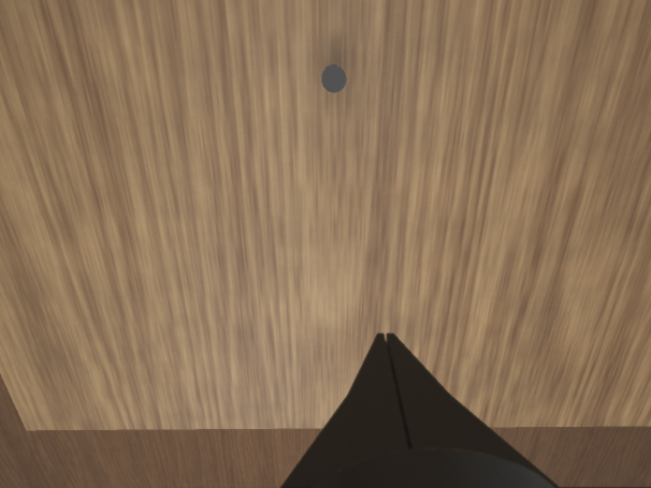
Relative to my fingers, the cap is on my left.
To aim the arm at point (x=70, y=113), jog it 22.1 cm left and 3.7 cm up.
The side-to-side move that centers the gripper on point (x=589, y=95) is 18.4 cm right.
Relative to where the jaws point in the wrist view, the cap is 6.4 cm up.
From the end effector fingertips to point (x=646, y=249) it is 37.4 cm.
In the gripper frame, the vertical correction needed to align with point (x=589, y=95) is 4.9 cm up.
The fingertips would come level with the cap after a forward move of 21.9 cm.
